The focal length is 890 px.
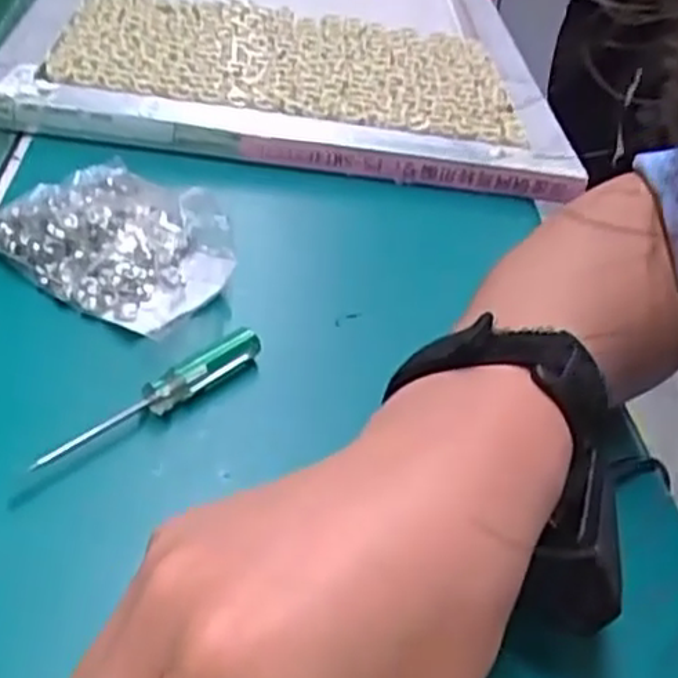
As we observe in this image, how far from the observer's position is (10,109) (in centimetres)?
49.4

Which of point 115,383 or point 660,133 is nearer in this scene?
point 115,383

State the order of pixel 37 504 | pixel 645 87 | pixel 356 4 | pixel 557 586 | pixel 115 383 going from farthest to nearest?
pixel 645 87 → pixel 356 4 → pixel 115 383 → pixel 37 504 → pixel 557 586

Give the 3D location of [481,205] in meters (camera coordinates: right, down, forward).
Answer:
(0.086, -0.081, 0.539)

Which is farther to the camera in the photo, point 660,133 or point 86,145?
point 660,133

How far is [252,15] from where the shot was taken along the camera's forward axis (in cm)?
64.0

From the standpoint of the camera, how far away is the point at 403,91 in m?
0.58

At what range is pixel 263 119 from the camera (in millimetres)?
536

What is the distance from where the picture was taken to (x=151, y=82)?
536 mm

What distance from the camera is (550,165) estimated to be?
536 millimetres

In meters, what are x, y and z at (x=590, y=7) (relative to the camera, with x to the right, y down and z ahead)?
(0.454, -0.598, 1.598)

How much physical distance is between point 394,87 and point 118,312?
28.2 cm

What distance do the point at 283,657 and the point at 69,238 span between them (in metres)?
0.28

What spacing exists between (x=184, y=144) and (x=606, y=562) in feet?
1.14

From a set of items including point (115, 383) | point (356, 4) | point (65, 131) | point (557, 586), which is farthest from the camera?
point (356, 4)

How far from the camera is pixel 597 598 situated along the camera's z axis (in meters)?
0.27

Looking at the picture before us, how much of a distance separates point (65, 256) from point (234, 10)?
31.3 centimetres

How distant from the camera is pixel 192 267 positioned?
420mm

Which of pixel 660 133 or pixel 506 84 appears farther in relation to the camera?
pixel 660 133

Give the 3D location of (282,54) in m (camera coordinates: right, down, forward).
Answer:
(-0.039, -0.194, 0.606)

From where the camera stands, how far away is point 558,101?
175.8 cm

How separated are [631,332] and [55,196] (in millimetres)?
276

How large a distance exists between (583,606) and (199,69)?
16.42 inches
